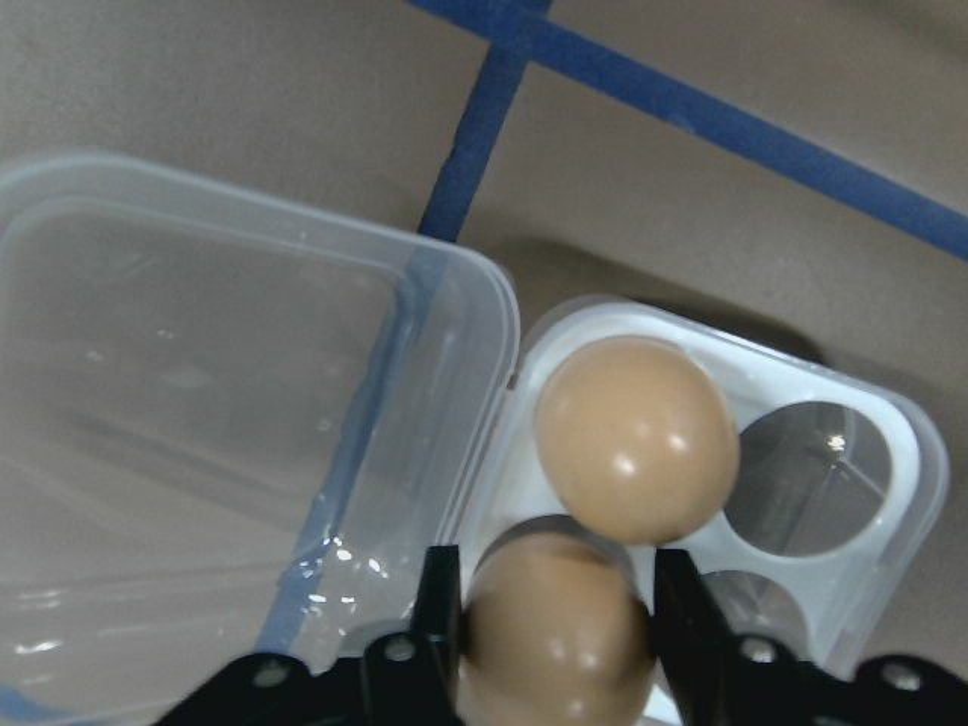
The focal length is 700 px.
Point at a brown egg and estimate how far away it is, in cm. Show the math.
Location: (560, 654)
Edge pixels: (468, 629), (648, 629)
Span in the image = 648 − 468 = 180 px
Real span ≈ 3.5 cm
Depth = focal length × real span ÷ span in the image = 700 × 3.5 ÷ 180 = 13.6 cm
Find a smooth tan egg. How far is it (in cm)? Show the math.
Location: (637, 437)
Edge pixels: (551, 483), (721, 398)
Span in the image = √((721 − 551)² + (483 − 398)²) = 190 px
Real span ≈ 3.7 cm
Depth = focal length × real span ÷ span in the image = 700 × 3.7 ÷ 190 = 13.6 cm
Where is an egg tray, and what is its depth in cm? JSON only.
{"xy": [819, 601], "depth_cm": 18.3}
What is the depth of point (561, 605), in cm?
13.3
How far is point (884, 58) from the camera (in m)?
0.171
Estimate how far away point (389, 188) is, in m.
0.178
